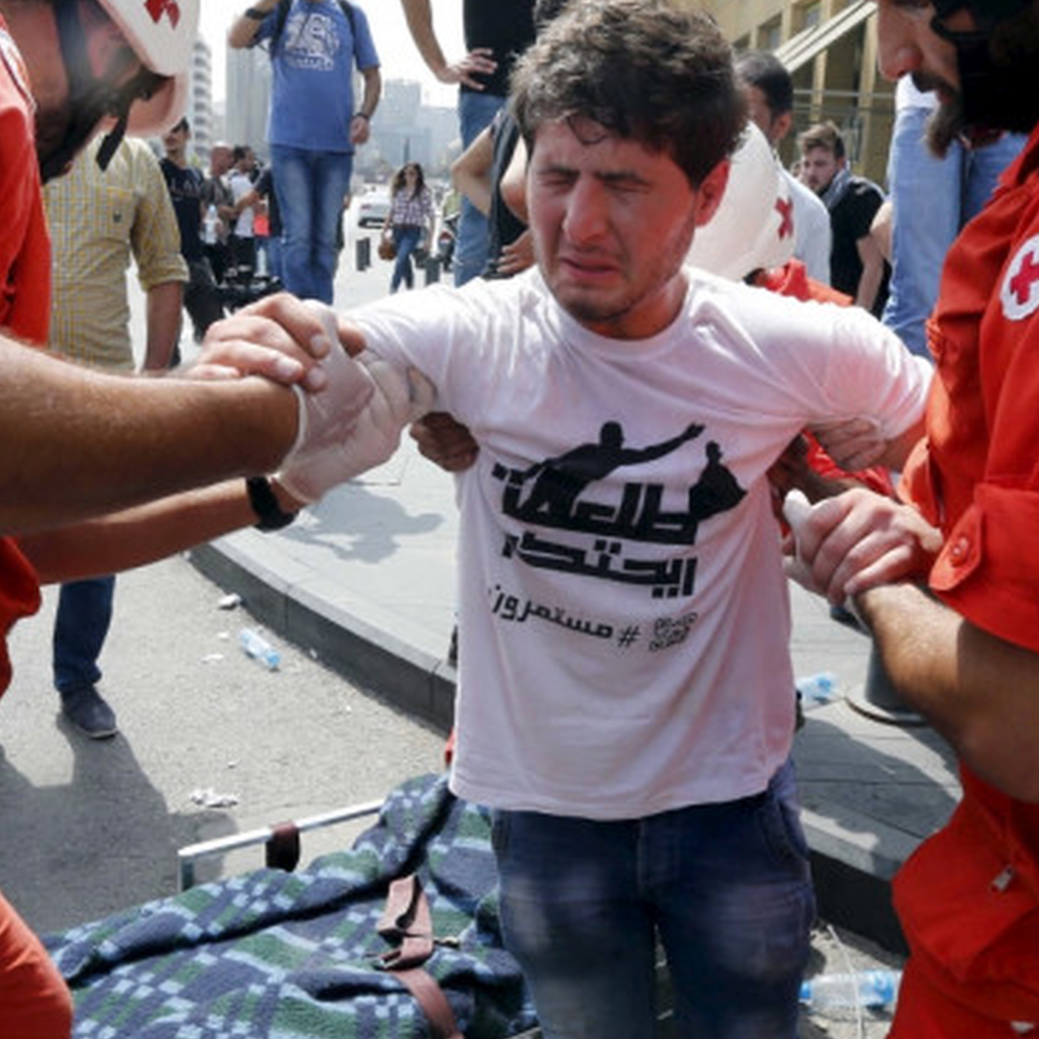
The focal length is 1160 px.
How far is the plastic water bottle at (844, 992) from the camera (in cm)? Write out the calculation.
Opposite edges: (800, 989), (898, 989)
Physical size ≈ 24.6 cm
Size in pixels = 898 − 800 = 98 px
Distance from the camera = focal length × physical size ÷ size in pixels = 1160 × 24.6 ÷ 98 = 291.2 cm
